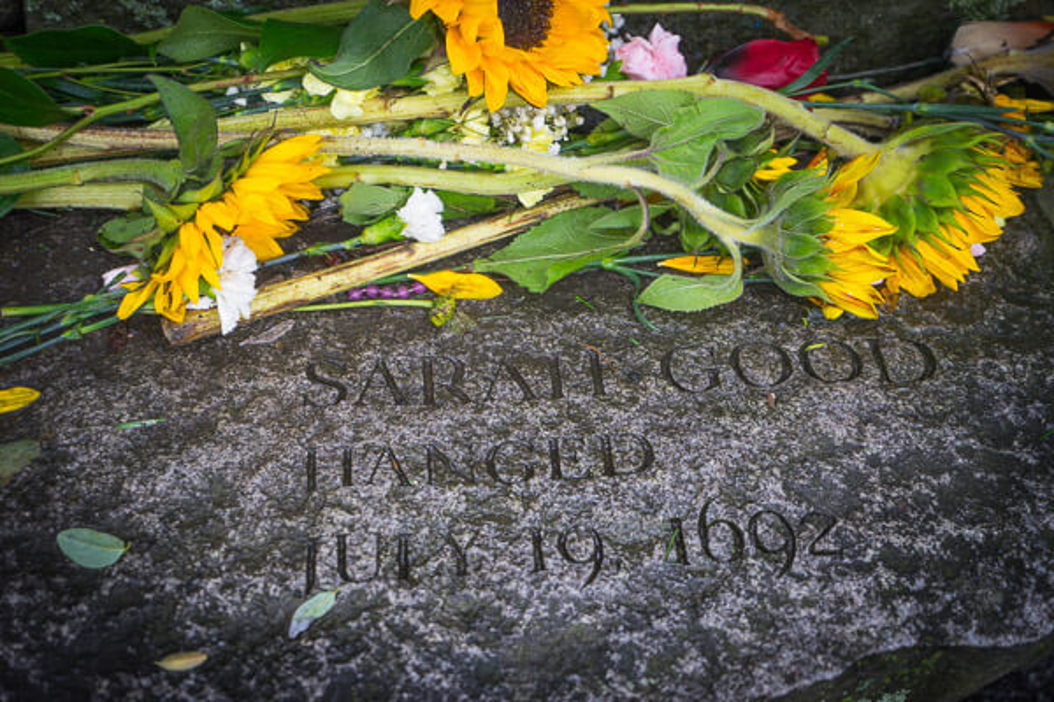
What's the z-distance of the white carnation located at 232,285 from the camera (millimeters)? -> 709 mm from the camera.
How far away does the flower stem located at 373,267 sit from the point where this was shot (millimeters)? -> The flower stem located at 373,267 sits about 759 mm away.
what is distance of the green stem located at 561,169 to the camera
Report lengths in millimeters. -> The green stem located at 561,169 sits about 709 mm away.
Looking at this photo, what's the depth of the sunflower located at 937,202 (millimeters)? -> That's 725 mm.
